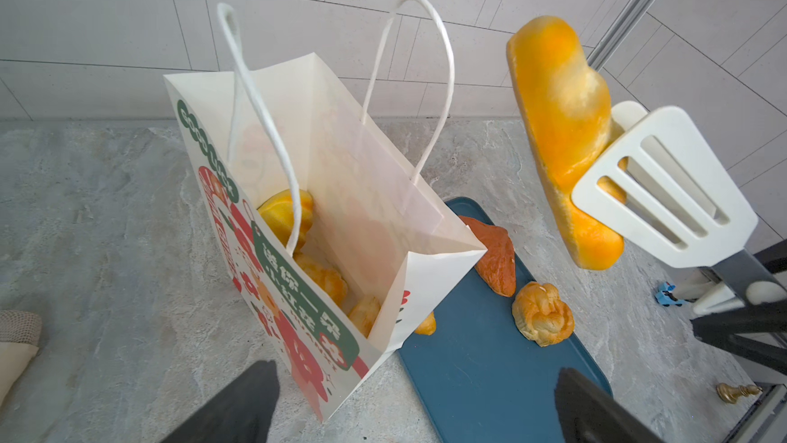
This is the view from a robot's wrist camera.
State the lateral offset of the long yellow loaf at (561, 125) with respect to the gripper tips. Best guess: 65 mm right.
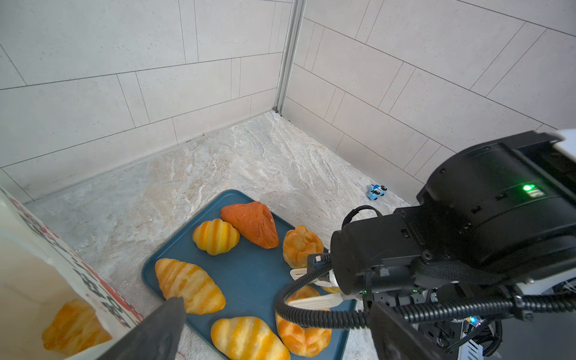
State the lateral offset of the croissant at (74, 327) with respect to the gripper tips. Best guess: 281 mm left.
